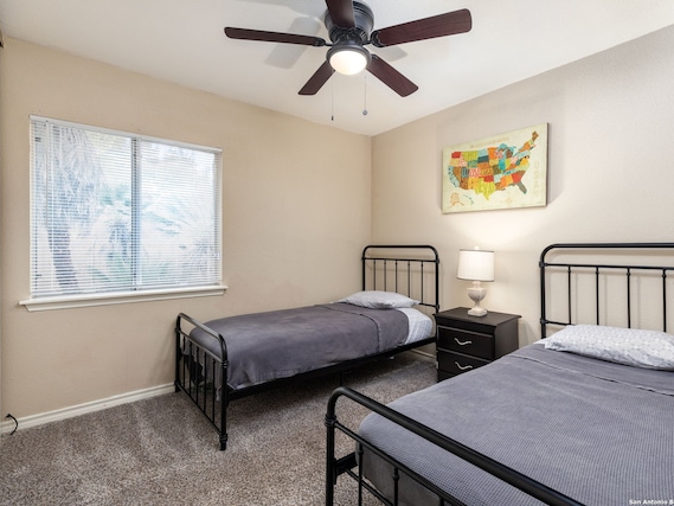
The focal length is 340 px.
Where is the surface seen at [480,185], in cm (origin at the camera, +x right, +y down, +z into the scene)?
(130, -61, 304)

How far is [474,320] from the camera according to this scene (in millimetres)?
2632

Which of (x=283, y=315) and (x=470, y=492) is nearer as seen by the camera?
(x=470, y=492)

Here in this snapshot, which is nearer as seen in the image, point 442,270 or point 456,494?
point 456,494

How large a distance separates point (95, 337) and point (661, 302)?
152 inches

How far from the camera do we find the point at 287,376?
2.33 metres

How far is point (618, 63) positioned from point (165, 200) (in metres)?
3.47

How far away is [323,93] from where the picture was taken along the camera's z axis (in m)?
3.00

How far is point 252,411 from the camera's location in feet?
8.16

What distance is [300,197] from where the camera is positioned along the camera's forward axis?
364 cm

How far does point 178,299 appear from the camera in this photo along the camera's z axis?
2.91 metres

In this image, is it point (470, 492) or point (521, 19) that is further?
point (521, 19)

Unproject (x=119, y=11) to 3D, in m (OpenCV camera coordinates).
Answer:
(-1.26, -1.40, 2.04)

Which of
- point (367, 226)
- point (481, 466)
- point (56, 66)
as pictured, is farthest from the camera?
point (367, 226)

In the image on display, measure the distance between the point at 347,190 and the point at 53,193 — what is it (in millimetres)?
2634

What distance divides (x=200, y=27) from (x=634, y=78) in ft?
9.22

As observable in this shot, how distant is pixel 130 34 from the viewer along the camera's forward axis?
226 centimetres

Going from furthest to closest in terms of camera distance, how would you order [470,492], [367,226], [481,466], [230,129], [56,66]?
[367,226]
[230,129]
[56,66]
[470,492]
[481,466]

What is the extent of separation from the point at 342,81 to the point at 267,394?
2615 millimetres

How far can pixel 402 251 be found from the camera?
12.6 ft

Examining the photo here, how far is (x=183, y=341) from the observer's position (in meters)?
2.83

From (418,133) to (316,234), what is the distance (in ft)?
5.03

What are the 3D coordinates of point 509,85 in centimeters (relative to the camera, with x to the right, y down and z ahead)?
(145, -140, 280)
